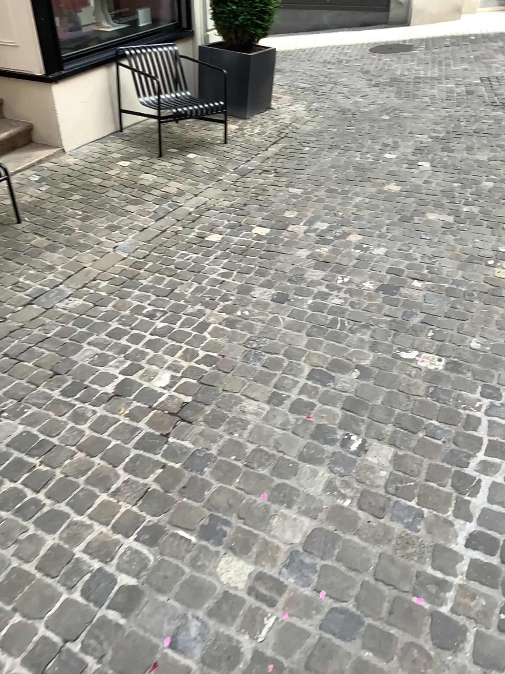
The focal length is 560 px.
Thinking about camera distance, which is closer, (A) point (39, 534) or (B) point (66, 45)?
(A) point (39, 534)

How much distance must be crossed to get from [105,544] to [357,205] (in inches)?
115

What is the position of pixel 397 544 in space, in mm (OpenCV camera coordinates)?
(429, 633, 1643)

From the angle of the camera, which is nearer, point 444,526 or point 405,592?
point 405,592

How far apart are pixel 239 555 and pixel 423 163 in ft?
12.8

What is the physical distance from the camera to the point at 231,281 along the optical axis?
3049mm

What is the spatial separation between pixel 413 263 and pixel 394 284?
28cm

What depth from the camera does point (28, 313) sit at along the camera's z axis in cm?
282

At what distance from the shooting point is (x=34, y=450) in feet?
6.64

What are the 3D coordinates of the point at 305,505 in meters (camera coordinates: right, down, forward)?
(0.17, 0.56, 1.78)

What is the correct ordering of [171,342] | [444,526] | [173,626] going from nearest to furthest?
[173,626], [444,526], [171,342]

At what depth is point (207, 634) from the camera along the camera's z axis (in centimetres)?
144

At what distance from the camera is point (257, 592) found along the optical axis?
1532 millimetres

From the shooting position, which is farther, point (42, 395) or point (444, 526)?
point (42, 395)

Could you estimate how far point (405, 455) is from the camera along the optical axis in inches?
76.3

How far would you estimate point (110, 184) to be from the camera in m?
4.27

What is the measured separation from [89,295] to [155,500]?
147 centimetres

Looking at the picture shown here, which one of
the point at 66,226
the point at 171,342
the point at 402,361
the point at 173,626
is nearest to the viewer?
the point at 173,626

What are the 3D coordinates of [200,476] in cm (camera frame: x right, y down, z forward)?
(-18, 50, 190)

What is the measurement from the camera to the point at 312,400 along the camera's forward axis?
2203 mm

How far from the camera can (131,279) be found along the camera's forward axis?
311 cm

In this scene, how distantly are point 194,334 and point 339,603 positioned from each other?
1.43 meters

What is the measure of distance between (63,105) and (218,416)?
3.50m
